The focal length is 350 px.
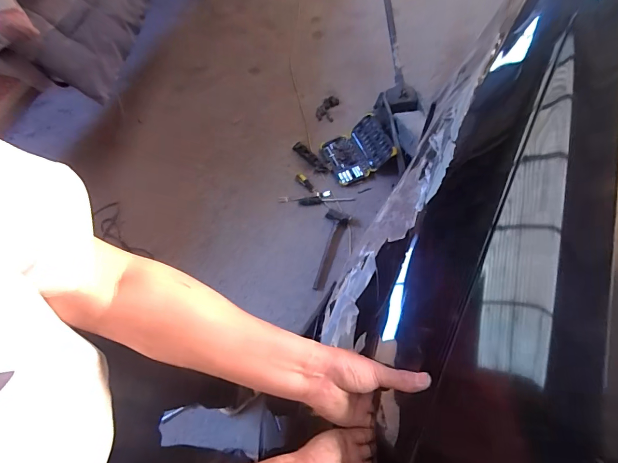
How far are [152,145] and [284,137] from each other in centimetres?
61.1

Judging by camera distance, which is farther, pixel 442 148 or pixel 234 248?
pixel 234 248

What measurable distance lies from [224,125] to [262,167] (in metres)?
0.34

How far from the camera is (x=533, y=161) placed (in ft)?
1.49

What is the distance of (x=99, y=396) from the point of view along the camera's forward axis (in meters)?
0.35

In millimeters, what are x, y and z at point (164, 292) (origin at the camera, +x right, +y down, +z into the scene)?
(-138, 58, 337)

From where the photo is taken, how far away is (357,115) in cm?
186.0

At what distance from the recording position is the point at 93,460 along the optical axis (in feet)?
1.11

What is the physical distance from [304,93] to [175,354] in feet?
5.97

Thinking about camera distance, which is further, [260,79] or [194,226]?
[260,79]

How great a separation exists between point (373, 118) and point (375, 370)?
1537 mm

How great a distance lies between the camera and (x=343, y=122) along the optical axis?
6.176ft

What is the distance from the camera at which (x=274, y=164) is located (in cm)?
167.8

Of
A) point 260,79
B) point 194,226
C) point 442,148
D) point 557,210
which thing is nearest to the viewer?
point 557,210

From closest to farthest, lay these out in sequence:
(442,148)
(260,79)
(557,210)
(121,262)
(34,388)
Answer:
1. (34,388)
2. (121,262)
3. (557,210)
4. (442,148)
5. (260,79)

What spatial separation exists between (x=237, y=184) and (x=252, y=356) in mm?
1372

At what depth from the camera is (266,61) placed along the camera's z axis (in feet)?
6.56

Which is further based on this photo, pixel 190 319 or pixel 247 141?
pixel 247 141

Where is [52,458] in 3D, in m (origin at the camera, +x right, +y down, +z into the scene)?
(-0.213, 0.189, 0.292)

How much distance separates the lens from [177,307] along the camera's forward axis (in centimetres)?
33.6

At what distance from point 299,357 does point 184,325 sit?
4.74 inches

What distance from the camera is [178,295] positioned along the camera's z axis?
343 mm

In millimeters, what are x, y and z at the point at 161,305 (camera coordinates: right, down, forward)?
(-138, 69, 331)
